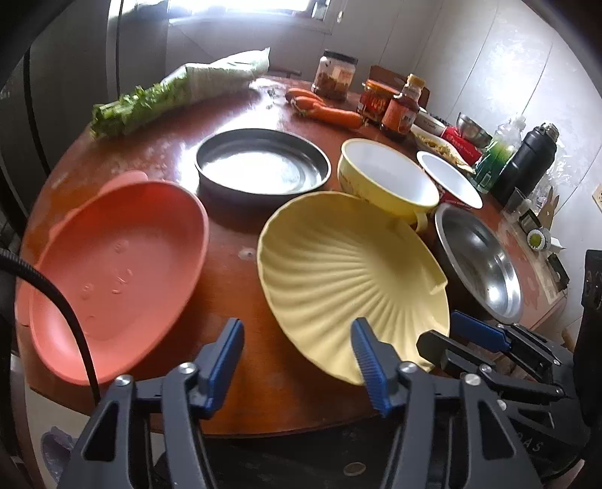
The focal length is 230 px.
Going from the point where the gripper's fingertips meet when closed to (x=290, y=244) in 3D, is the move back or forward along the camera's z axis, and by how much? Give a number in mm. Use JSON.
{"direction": "forward", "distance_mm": 32}

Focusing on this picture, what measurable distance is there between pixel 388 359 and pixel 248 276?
10.7 centimetres

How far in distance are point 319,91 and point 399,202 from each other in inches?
20.05

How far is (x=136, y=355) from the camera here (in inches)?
3.39

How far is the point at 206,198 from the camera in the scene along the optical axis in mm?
189

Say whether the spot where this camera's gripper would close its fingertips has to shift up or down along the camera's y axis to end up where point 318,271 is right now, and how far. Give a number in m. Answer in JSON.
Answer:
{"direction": "up", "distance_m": 0.029}

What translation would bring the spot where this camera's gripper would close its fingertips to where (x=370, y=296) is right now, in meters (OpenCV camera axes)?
(0.053, -0.010, 0.033)

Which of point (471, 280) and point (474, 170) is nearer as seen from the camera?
point (471, 280)

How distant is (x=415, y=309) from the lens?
160 millimetres

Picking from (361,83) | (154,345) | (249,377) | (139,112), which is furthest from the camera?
(361,83)

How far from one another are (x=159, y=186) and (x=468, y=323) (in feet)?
0.863

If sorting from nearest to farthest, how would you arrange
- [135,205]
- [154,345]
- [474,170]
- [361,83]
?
[154,345] < [135,205] < [474,170] < [361,83]

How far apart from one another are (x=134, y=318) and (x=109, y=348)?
0.027 metres

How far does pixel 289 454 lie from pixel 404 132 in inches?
21.93

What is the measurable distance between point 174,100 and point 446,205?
0.403 metres

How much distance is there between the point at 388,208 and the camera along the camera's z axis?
0.607 ft

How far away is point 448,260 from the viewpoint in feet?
0.512

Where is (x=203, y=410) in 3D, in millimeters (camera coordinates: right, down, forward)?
(-32, 49, 61)

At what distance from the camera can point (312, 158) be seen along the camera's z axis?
248 mm

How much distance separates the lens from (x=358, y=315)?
152 mm

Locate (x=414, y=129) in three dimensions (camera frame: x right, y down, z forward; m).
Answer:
(0.275, -0.317, 0.431)

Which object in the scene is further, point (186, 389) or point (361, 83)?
point (361, 83)

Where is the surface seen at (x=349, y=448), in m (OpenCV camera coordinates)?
(0.059, 0.216, 0.200)

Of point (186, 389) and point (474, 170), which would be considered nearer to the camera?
point (186, 389)

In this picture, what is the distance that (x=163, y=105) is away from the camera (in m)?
0.241

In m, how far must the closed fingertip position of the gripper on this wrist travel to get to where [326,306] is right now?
0.026

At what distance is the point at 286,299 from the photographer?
137 millimetres
